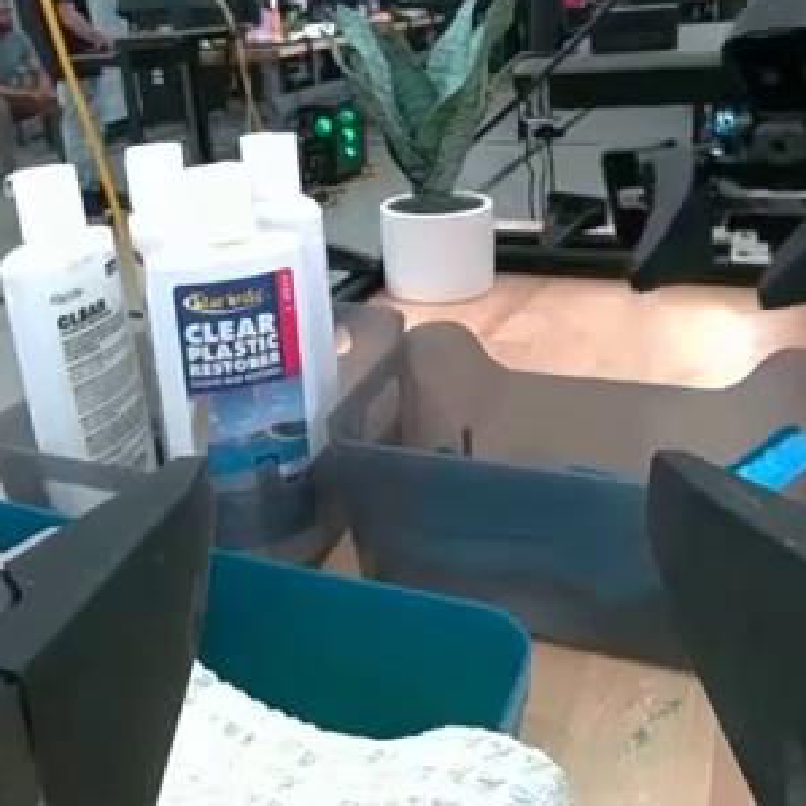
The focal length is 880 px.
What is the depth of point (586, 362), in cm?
58.7
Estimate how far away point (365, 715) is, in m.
0.285
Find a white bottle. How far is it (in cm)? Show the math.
Pixel: (63, 292)
Edges: (14, 334), (125, 311)
Span in pixels = sqrt((125 - 14)^2 + (334 - 311)^2) = 113 px
Actual span ≈ 4.8 cm
Distance from the camera = focal length * actual span / span in pixels = 880 * 4.8 / 113 = 37.4 cm
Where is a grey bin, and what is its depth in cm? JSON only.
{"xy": [483, 465], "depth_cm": 31.1}
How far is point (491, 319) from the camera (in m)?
0.676
